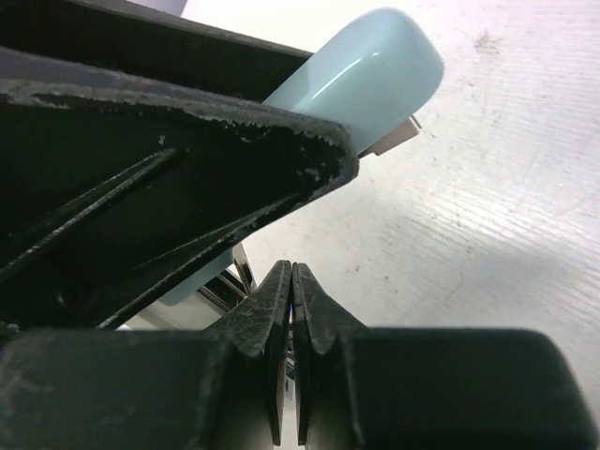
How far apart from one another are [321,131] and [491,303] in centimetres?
18.1

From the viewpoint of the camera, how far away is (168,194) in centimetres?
7.6

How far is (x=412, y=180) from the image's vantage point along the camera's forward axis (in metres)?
0.25

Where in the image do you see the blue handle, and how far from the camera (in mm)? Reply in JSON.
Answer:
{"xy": [361, 80], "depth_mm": 73}

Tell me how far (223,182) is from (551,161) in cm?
20.1

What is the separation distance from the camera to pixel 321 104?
7.6cm

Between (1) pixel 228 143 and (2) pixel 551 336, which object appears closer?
(1) pixel 228 143

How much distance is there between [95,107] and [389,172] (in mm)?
228

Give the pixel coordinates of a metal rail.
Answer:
(245, 268)

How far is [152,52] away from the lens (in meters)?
0.09

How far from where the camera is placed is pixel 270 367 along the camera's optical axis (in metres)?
0.07

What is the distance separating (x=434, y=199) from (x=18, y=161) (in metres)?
0.22

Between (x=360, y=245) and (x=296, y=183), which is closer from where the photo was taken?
(x=296, y=183)

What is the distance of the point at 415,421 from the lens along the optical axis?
29 mm

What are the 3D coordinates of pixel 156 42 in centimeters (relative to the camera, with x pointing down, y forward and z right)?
(-4.5, 9.2, -3.6)

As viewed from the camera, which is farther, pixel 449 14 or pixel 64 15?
pixel 449 14

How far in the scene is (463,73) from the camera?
24.5cm

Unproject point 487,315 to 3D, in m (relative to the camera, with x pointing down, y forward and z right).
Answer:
(0.051, 0.205, 0.106)

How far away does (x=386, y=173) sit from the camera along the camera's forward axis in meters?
0.27
